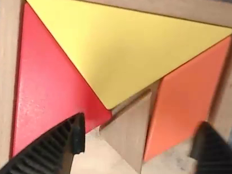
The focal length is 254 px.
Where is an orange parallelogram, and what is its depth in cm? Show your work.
Pixel: (183, 105)
Endpoints: (158, 90), (210, 106)
Span in pixels = √((210 − 158)² + (106 − 90)²) = 54 px
Physical span ≈ 2.6 cm
Distance from the camera = focal length × physical span ÷ span in pixels = 254 × 2.6 ÷ 54 = 12.2 cm
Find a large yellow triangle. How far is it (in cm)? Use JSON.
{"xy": [121, 55], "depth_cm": 12.1}
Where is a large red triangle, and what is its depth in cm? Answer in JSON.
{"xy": [49, 88], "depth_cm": 12.9}
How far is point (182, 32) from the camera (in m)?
0.115
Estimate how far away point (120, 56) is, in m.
0.121
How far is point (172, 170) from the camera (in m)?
0.144
